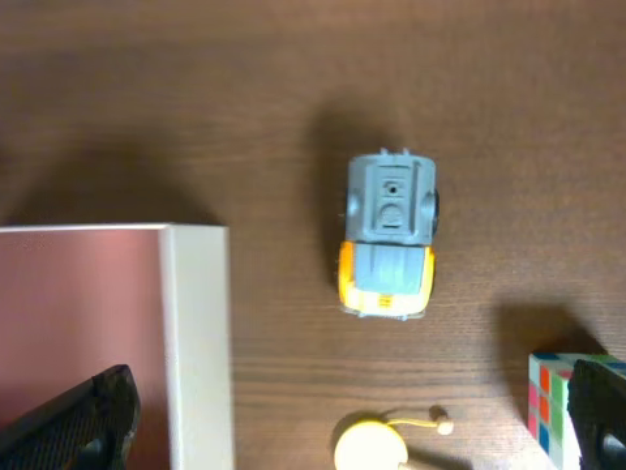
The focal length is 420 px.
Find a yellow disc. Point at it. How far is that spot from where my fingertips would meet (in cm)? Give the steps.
Where the fingertips would meet: at (340, 389), depth ≈ 9.5 cm
Yellow disc: at (369, 449), depth ≈ 30.2 cm
Ahead = object depth − fingertip depth = 30.2 − 9.5 = 20.7 cm
Right of the fingertips ≈ 2.0 cm
Down from the fingertips ≈ 12.0 cm
Total distance = √(ahead² + right² + down²) = √(20.7² + 2.0² + 12.0²) = 24.0 cm
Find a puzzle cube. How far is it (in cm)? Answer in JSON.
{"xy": [549, 366], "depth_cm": 26.4}
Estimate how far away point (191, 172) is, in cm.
30.9
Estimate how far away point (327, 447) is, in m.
0.305
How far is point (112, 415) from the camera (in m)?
0.085
